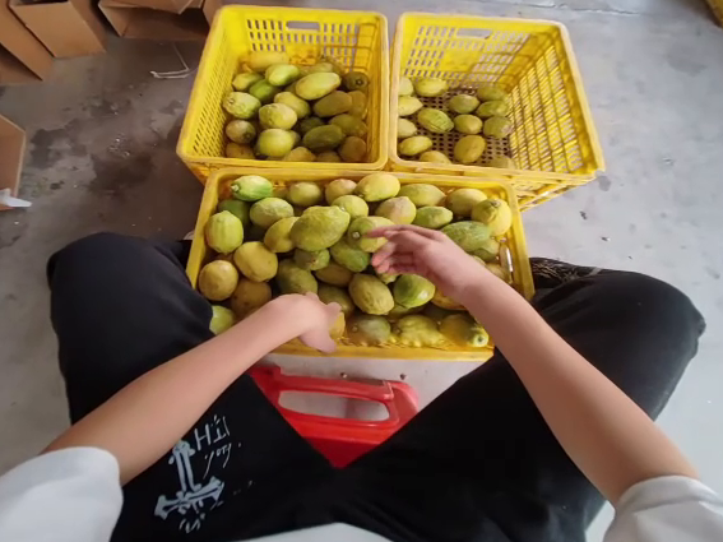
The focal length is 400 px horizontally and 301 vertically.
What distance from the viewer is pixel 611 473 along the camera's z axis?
0.339m

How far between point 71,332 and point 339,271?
13.97 inches

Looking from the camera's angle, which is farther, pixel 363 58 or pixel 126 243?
pixel 363 58

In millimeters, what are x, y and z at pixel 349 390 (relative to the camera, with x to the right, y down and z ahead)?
(-23, 246, 712)

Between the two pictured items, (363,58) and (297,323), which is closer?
(297,323)

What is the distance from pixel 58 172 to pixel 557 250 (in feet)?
3.767

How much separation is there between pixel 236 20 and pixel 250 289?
27.65 inches

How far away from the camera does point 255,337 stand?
0.354 m

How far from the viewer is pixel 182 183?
0.840 m

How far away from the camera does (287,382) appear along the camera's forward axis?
69.4 cm

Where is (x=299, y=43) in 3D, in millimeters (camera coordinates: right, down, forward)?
(-132, -655, 744)

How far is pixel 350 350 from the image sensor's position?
54.8cm

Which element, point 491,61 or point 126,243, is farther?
point 491,61

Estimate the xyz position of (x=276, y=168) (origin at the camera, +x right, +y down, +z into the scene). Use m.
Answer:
(-0.139, -0.219, 0.606)

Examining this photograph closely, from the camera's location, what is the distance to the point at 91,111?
33.85 inches

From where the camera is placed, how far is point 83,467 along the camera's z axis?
270mm

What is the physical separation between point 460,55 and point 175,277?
880 mm

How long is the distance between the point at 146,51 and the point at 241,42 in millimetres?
363

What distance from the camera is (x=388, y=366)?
813mm

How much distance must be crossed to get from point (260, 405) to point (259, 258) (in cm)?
23.1

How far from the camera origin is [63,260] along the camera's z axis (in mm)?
343
